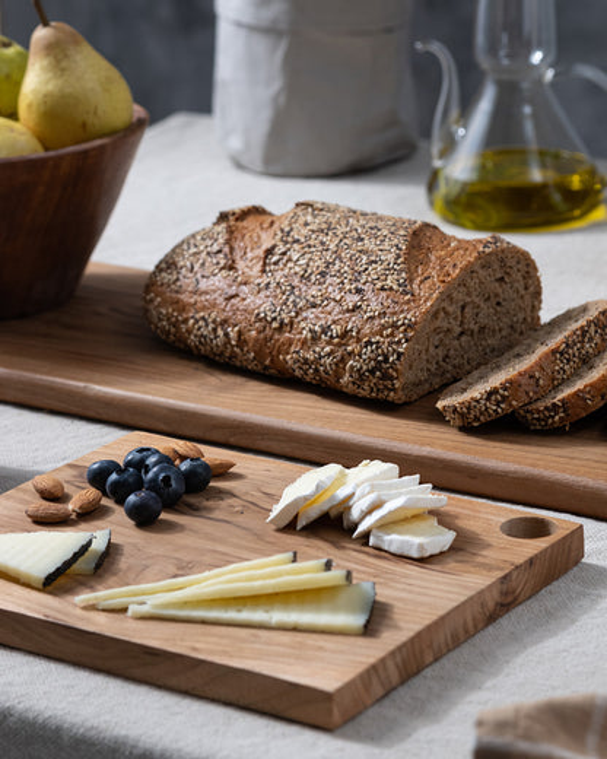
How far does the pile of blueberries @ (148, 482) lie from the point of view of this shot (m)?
About 0.796 m.
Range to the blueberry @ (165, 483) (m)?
About 0.794 m.
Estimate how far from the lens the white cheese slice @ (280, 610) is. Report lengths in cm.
About 70.3 cm.
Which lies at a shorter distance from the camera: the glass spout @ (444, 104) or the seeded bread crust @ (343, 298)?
The seeded bread crust.
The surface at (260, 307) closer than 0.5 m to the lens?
No.
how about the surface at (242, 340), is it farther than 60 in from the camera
No.
